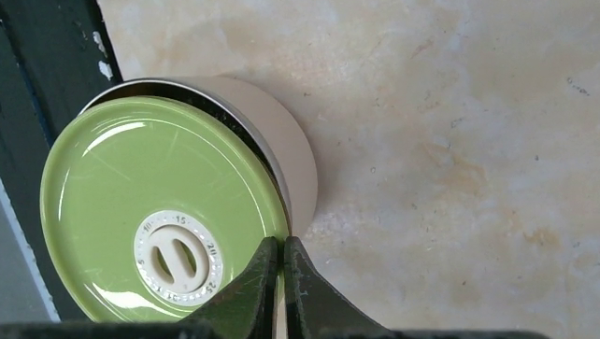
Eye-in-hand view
[request] how far away is the spot at x=378, y=235 from the camera in this shot
[reply] About 22.1 cm
[request] Distance of the spot at x=132, y=227 from the lens?
[reply] About 16.9 cm
[request] What's the distance to the spot at x=448, y=80 from the camera position?
[reply] About 19.4 cm
